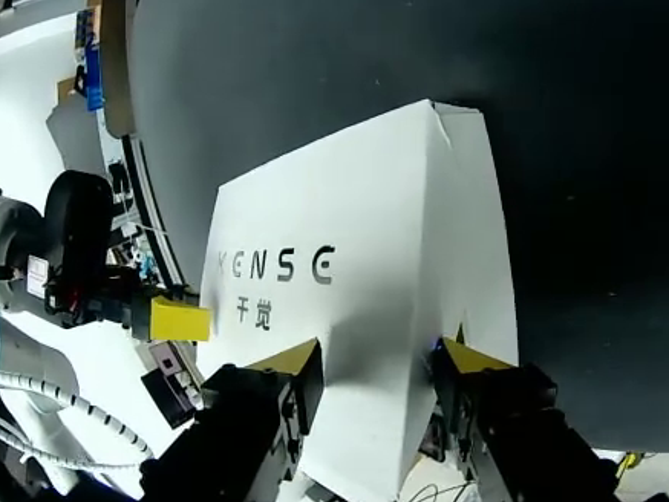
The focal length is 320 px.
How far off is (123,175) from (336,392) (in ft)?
4.807

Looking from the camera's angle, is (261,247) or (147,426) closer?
(261,247)

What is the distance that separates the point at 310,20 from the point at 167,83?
1.156ft

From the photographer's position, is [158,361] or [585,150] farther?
[158,361]

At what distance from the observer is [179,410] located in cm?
270.7

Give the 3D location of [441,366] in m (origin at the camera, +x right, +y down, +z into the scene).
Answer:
(0.035, 0.040, 0.100)

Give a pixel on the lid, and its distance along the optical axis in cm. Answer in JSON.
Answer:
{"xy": [365, 277], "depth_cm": 12.1}

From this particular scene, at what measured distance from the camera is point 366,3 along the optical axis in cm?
13.5

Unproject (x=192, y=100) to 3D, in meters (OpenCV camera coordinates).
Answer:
(-0.181, -0.178, 0.337)

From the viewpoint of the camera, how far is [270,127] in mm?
236

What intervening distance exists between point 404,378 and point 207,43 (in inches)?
13.75

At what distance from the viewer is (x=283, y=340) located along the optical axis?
0.516 ft

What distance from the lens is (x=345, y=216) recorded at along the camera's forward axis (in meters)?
0.133

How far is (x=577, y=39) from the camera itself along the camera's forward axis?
7.5 cm

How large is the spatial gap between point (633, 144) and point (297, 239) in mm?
152

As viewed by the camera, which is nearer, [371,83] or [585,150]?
[585,150]

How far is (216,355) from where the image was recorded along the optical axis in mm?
234

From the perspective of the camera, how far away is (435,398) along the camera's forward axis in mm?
113
